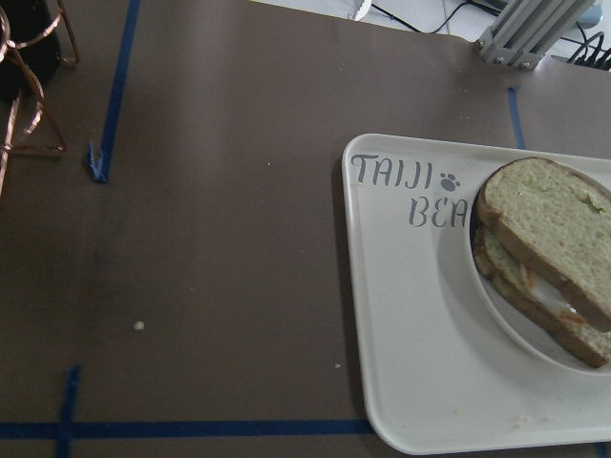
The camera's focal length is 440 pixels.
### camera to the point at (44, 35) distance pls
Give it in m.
0.345 metres

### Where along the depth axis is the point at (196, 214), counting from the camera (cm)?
35.6 centimetres

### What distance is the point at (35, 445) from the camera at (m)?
0.277 metres

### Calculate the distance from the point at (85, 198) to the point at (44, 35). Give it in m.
0.132 metres

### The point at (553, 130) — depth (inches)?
18.9 inches

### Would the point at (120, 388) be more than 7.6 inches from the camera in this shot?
yes

